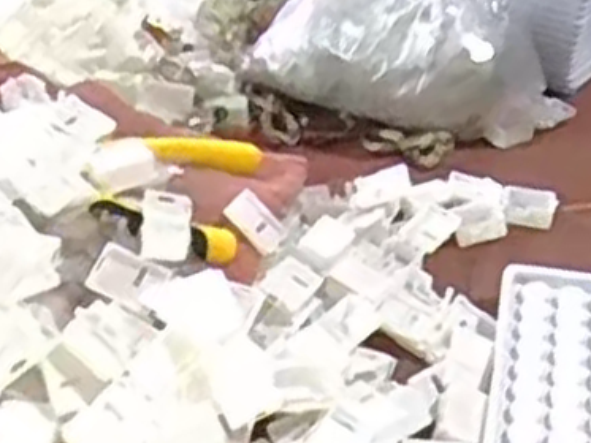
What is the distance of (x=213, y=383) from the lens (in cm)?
40.6

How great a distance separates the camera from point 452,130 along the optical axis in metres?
0.604

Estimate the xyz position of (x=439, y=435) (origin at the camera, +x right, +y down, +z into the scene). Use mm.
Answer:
(55, 82, 432)

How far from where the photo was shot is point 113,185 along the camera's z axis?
1.591 feet

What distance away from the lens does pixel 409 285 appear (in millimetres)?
513

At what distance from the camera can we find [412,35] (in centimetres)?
58.5

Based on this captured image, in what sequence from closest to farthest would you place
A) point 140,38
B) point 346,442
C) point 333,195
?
point 346,442, point 333,195, point 140,38

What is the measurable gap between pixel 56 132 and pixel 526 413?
9.36 inches

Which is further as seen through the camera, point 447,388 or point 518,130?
point 518,130

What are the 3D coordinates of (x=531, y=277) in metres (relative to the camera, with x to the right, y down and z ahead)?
(0.105, 0.025, 0.497)

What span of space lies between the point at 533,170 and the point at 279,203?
15.0cm

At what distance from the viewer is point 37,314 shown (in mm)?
436

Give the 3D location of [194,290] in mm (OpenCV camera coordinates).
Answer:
(-37, 25, 420)

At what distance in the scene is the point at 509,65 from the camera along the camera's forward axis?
1.911ft

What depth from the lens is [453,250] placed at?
0.541 metres

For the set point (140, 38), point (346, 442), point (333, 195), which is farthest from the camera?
point (140, 38)

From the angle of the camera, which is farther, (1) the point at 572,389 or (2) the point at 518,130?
(2) the point at 518,130

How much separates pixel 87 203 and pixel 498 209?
19.6cm

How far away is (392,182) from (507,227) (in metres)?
0.061

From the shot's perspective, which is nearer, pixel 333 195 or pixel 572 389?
pixel 572 389

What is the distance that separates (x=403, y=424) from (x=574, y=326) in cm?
9.8

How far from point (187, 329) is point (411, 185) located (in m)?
0.182

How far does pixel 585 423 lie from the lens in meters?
0.439
